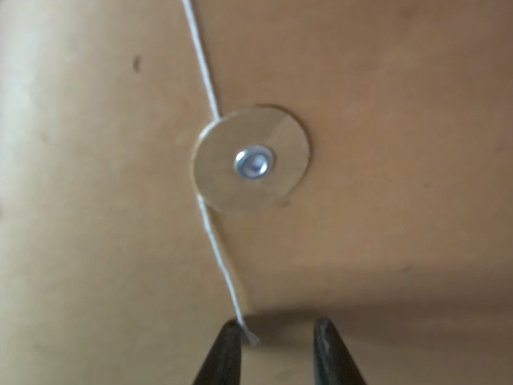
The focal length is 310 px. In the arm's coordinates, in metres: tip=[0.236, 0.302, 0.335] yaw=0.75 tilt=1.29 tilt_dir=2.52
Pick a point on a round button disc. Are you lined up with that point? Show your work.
Round button disc: pixel (250, 159)
Going straight down, the gripper lands at: (277, 337)
Offset right in the picture ≈ 0.024 m, after correcting for the viewing angle (in raw pixels, the point is left of the landing spot)
Offset up in the picture ≈ 0.020 m
Picture right, in the arm's axes = (cos(yaw), sin(yaw)) = (cos(0.75), sin(0.75)) = (0.732, 0.682)
Picture up, in the arm's axes = (-sin(yaw), cos(yaw)) = (-0.682, 0.732)
Move = offset right × picture right + offset up × picture up = 0.024 × (0.732, 0.682) + 0.020 × (-0.682, 0.732) = (0.004, 0.031) m
Goal = tip + move = (0.236, 0.302) + (0.004, 0.031) = (0.240, 0.333) m
Length of the move = √(0.004² + 0.031²) = 0.031 m
Lined up (within 0.02 m)? 0.031 ≥ 0.02, so no
